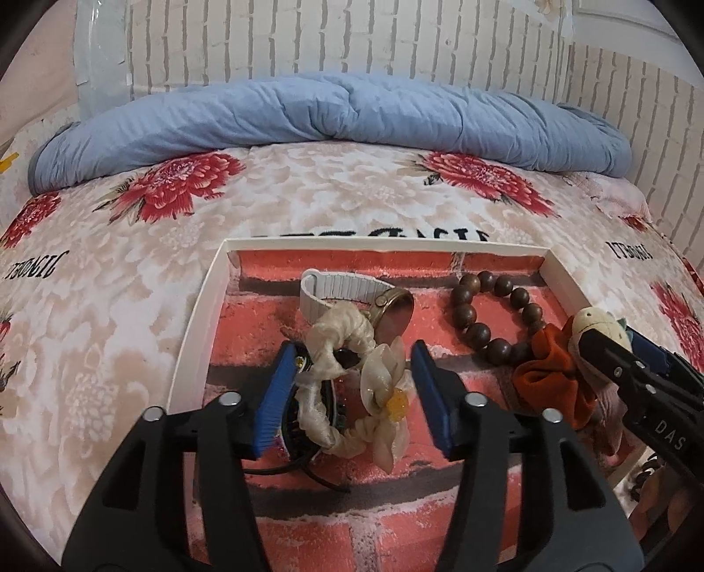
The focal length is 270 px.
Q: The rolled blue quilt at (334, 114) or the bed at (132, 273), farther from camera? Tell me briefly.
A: The rolled blue quilt.
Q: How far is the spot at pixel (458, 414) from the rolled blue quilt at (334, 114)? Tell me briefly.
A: About 54.8 cm.
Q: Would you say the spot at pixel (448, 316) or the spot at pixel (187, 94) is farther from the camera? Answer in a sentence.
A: I think the spot at pixel (187, 94).
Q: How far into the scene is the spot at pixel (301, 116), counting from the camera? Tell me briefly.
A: 46.4 cm from the camera.
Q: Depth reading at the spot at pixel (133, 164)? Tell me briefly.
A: Close to 42.4 cm.
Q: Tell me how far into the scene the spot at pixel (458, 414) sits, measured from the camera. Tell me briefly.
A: 7.1 cm.
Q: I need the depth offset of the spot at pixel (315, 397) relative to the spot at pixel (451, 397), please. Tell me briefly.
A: Around 3.8 cm deeper.
